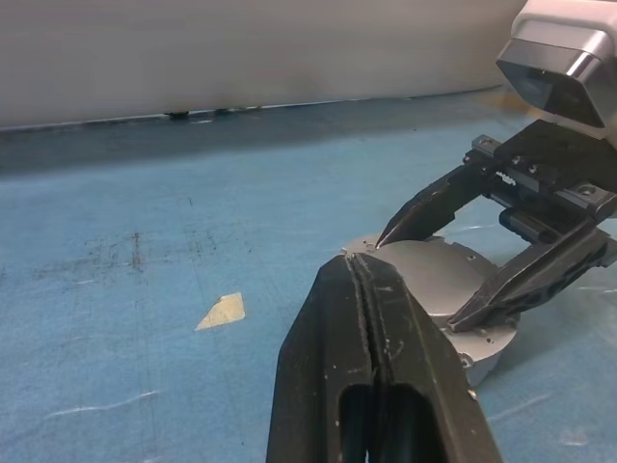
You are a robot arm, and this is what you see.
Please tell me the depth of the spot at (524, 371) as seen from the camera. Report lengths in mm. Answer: 189 mm
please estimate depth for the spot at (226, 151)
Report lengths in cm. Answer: 47.0 cm
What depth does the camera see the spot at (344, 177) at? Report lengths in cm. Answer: 40.5 cm
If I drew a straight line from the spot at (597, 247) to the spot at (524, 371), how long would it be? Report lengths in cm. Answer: 7.3 cm
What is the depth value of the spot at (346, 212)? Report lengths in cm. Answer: 33.5 cm
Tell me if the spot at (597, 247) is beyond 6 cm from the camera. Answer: Yes
